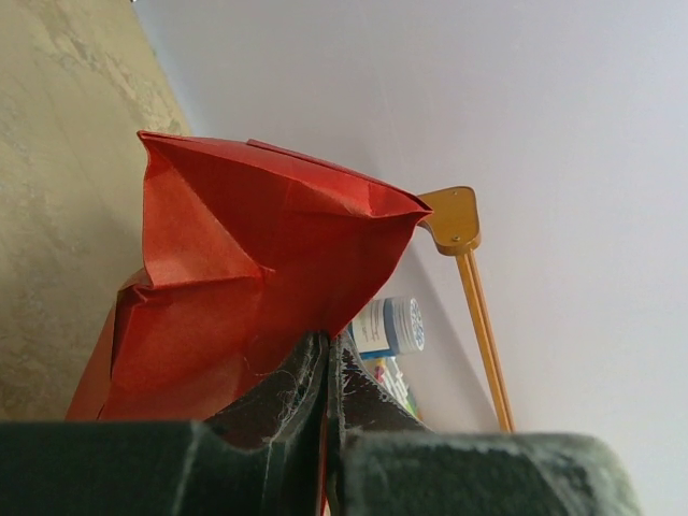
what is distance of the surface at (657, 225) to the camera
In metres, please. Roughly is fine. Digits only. 0.53
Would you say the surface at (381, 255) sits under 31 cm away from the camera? yes
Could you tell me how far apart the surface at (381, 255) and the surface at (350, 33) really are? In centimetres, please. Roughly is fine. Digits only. 44
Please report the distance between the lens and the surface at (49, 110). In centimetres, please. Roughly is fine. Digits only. 38
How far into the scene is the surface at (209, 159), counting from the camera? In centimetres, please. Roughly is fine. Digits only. 14
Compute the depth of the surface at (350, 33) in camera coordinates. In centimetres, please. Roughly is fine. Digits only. 50
